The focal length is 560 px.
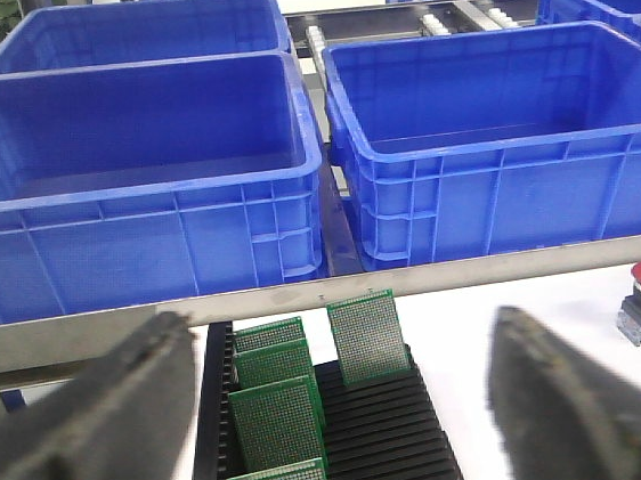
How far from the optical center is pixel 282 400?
1.361 feet

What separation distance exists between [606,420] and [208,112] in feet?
2.616

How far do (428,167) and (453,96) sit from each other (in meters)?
0.321

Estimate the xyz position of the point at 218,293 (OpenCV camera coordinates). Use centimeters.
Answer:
(-11.3, 5.9, 62.8)

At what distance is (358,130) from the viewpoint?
594 millimetres

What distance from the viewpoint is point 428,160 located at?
555mm

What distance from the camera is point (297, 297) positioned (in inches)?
24.92

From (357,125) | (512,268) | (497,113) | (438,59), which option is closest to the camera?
(357,125)

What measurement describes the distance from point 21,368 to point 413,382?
445mm

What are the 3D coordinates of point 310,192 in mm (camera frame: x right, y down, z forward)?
(-10, -48, 561)

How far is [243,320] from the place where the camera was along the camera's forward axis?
2.084ft

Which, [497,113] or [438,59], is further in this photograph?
[497,113]

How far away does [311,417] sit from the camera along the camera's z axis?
0.419 m

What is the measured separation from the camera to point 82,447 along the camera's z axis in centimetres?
7.0

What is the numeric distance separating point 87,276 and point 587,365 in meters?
0.574

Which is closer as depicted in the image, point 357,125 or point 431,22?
point 357,125

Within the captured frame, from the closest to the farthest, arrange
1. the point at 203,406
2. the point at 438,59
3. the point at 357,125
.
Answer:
the point at 203,406, the point at 357,125, the point at 438,59

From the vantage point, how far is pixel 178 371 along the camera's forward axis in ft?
0.322

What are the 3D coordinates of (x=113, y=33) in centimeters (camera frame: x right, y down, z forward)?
(-37.3, -37.3, 101.3)

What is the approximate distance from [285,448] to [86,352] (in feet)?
1.062

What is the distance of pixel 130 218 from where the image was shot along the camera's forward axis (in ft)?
1.796

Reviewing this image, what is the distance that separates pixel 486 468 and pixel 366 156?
29.4 centimetres

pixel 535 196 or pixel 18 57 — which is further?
pixel 18 57
